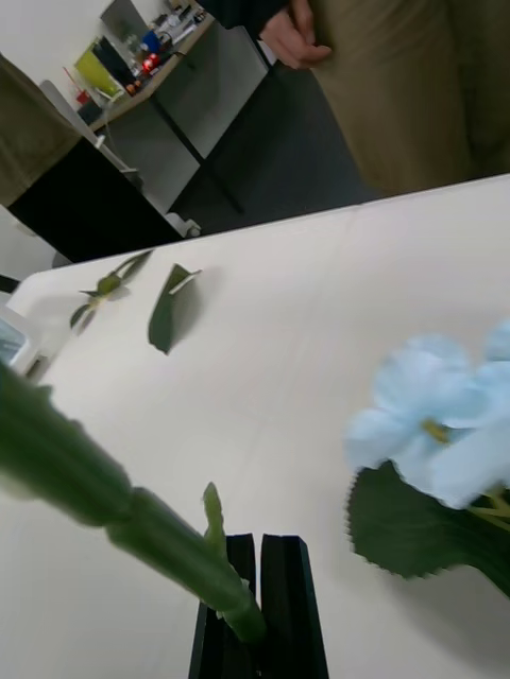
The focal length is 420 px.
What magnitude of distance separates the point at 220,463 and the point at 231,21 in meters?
0.539

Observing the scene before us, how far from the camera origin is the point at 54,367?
0.576 meters

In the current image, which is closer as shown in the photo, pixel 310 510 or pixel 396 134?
pixel 310 510

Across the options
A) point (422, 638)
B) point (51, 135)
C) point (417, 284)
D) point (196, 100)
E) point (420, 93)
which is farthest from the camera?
point (196, 100)

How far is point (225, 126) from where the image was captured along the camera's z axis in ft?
9.459

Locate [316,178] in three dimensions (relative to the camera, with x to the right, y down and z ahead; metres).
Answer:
(0.309, -0.757, 1.939)

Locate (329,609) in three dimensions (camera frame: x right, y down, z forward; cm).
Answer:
(4.0, 13.3, 20.4)

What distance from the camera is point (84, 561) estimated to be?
32.5cm

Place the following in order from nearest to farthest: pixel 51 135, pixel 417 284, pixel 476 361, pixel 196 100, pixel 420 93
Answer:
pixel 476 361 → pixel 417 284 → pixel 420 93 → pixel 51 135 → pixel 196 100

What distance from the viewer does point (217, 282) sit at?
44.9 centimetres

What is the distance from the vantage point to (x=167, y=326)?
1.428ft

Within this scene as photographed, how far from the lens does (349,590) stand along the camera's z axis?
204 mm

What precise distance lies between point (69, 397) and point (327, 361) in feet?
1.128

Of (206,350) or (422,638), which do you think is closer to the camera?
(422,638)

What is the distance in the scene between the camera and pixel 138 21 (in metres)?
2.277

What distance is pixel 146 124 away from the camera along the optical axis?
98.17 inches

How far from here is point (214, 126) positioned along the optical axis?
110.88 inches

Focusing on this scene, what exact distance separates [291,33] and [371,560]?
59.2 cm

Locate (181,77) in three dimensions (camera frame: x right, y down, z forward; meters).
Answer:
(-0.429, -1.649, 2.588)

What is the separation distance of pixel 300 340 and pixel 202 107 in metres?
2.883

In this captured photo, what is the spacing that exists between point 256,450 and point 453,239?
7.97 inches

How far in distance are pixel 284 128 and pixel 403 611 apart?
2.673 meters

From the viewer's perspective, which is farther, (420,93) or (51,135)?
(51,135)
